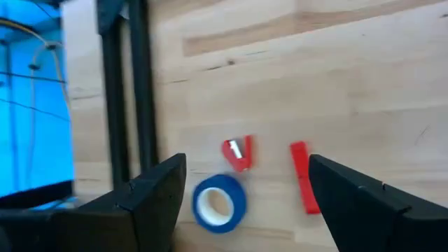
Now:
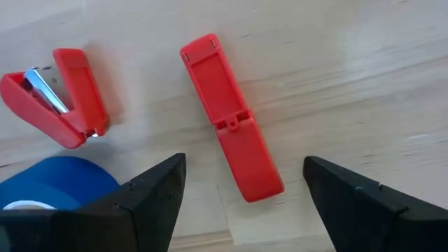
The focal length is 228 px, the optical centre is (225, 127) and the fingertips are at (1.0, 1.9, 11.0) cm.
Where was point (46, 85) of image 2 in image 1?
[237, 146]
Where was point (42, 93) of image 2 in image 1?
[234, 149]
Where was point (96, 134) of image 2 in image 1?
[246, 168]
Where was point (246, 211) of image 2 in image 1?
[304, 222]
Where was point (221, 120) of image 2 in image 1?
[301, 175]
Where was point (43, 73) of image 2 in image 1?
[236, 141]
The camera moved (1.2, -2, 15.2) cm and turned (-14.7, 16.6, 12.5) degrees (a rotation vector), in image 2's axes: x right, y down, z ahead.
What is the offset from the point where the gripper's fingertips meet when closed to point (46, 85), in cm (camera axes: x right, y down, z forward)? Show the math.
Match in image 1: (237, 146)
Lens distortion: small
Corrected for the turn = (237, 146) rotated by (14.7, -16.6, -12.5) degrees = (167, 91)
Disparity in x = 167 - 46 = 121 px
Pixels from centre = 167 - 225 = -58 px
Depth = (focal length · move right - pixels from centre · move ahead) / disparity = (228 · 1.2 - (-58) · 15.2) / 121 = (273.6 - (-881.6)) / 121 = 1155.2 / 121 = 9.5 cm
Right of the camera ≈ -7.6 cm
Down from the camera ≈ -1.8 cm
From the fingertips = (right, down, depth) - fingertips = (-7.6, -1.8, 9.5) - (1.0, 1.9, 11.0) = (-8.6, -3.7, -1.5) cm
Between the fingers? no
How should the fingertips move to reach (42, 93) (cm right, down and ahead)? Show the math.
Match in image 1: (234, 149)
Lens distortion: small
Corrected for the turn = (234, 149) rotated by (14.7, -16.6, -12.5) degrees = (165, 95)
Disparity in x = 165 - 42 = 123 px
Pixels from centre = 165 - 225 = -60 px
Depth = (focal length · move right - pixels from centre · move ahead) / disparity = (228 · 1.2 - (-60) · 15.2) / 123 = (273.6 - (-912)) / 123 = 1185.6 / 123 = 9.6 cm
Right of the camera = (x - centre x) · depth / focal length = (42 - 225) · 9.6 / 228 = -7.7 cm
Down from the camera = (y - centre y) · depth / focal length = (93 - 127) · 9.6 / 228 = -1.4 cm
From the fingertips = (right, down, depth) - fingertips = (-7.7, -1.4, 9.6) - (1.0, 1.9, 11.0) = (-8.7, -3.3, -1.4) cm
Between the fingers? no
